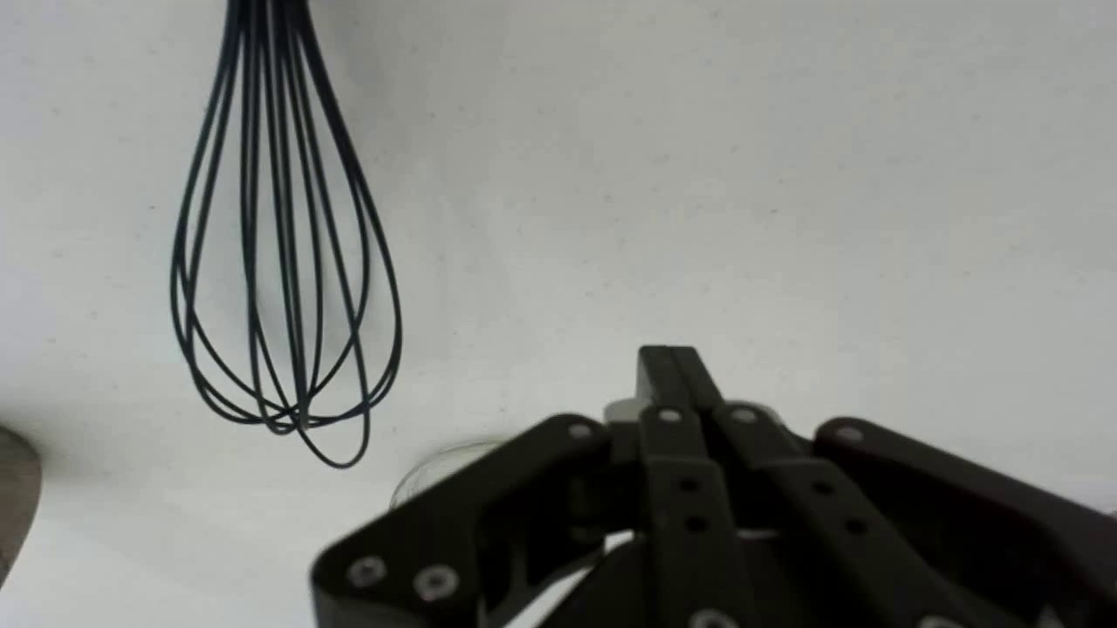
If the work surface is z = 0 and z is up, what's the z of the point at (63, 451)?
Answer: It's 0.0 cm up.
